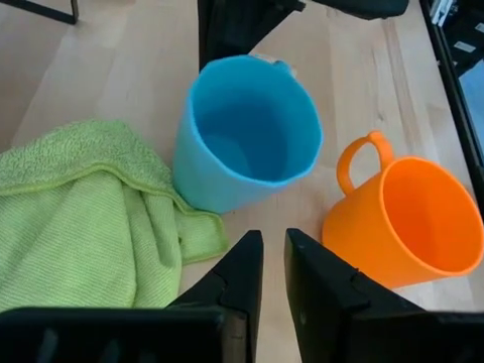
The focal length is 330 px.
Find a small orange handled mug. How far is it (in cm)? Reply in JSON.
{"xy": [411, 222], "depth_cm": 27.1}
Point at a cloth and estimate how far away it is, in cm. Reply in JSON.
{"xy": [48, 237], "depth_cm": 20.5}
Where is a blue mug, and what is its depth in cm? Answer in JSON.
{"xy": [244, 131], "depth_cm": 25.4}
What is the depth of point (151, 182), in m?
0.24
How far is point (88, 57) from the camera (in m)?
0.29
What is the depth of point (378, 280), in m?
0.24
